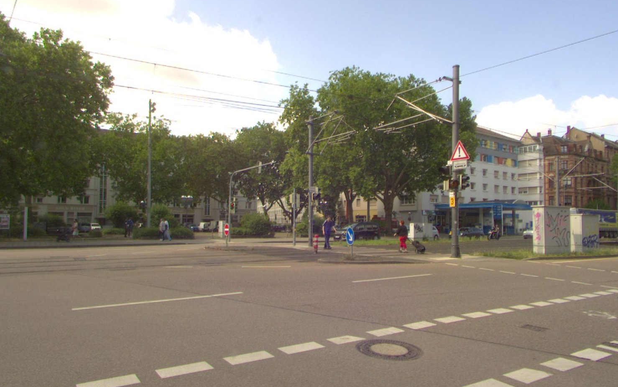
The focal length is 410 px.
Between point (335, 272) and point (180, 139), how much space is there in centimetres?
5860

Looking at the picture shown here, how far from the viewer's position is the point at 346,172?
4813 cm

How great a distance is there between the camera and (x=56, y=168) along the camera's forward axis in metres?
29.3

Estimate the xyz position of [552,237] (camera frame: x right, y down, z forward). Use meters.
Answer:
(10.62, 1.86, 18.23)

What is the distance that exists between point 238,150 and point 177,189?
42.8ft

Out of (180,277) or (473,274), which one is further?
(473,274)

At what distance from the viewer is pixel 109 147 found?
57.7 m

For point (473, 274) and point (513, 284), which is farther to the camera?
point (473, 274)

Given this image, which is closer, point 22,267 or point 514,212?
point 22,267

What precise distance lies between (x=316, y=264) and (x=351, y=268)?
1.37 metres

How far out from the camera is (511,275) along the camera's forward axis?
12.3 m

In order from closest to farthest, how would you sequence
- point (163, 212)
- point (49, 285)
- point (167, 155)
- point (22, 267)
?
point (49, 285)
point (22, 267)
point (163, 212)
point (167, 155)

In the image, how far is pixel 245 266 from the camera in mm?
12775

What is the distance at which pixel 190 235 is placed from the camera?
36.0 m

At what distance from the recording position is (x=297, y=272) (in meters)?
11.6

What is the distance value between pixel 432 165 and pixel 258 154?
101 ft

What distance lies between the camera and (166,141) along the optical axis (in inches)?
2391

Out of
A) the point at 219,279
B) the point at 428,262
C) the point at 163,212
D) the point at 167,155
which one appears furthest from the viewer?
the point at 167,155

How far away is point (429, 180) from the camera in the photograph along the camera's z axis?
160ft

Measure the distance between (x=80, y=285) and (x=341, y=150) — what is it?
41913 millimetres

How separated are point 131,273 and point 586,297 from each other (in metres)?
10.9

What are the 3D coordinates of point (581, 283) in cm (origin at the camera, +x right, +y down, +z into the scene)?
(724, 231, 1113)

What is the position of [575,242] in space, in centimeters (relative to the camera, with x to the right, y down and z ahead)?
(1251, 220, 1970)
